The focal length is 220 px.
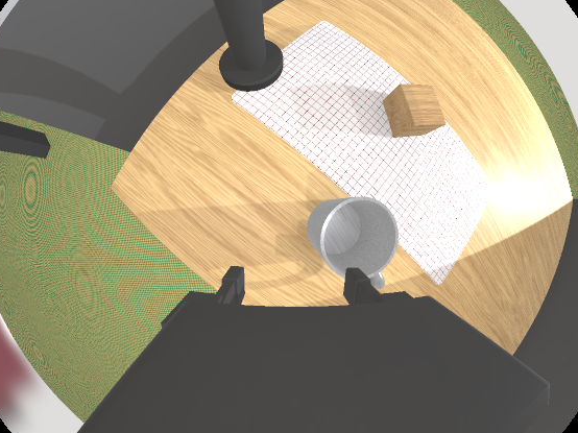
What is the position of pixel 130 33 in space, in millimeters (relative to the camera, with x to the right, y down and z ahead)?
(-311, -359, 240)

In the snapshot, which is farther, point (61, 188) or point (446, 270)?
point (61, 188)

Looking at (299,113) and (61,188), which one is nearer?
(299,113)

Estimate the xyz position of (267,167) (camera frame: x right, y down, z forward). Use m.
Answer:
(-0.027, -0.062, 0.269)

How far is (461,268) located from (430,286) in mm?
76

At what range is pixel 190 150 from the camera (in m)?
0.264

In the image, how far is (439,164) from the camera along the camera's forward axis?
27.8 cm

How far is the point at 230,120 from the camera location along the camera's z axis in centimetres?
26.4

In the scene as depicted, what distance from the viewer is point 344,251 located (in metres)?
0.275

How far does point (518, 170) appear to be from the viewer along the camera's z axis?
0.940 ft

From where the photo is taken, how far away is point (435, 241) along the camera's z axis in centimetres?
28.4

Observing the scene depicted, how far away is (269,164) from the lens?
269 millimetres

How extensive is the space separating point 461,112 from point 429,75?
0.088m

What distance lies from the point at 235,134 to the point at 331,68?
0.560ft

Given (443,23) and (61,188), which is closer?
(443,23)

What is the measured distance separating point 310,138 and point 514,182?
1.516 feet

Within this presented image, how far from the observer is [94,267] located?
96.8 centimetres
